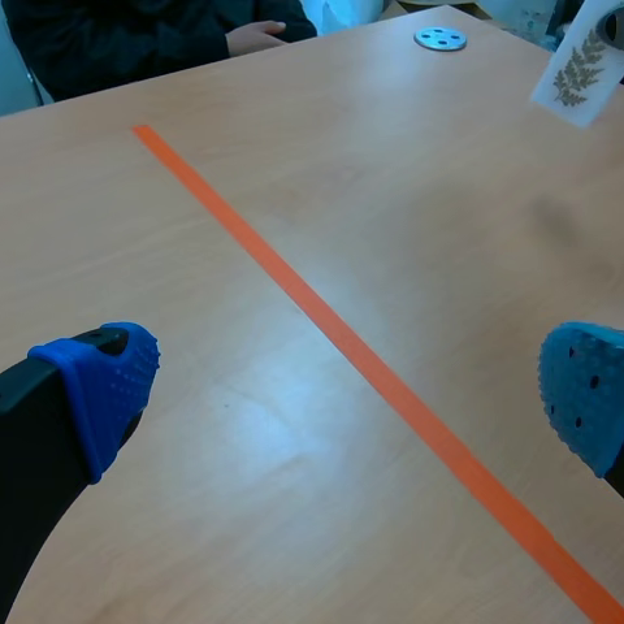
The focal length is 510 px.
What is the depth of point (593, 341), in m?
0.093
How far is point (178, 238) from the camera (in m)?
0.439
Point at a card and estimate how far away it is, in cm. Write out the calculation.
Pixel: (573, 73)
Endpoints: (562, 42), (621, 77)
Size in the image = √((621 - 562)² + (77 - 42)²) = 69 px
True size ≈ 5.5 cm
Depth = focal length × true size / size in the image = 510 × 5.5 / 69 = 40.7 cm
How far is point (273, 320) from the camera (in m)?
0.388
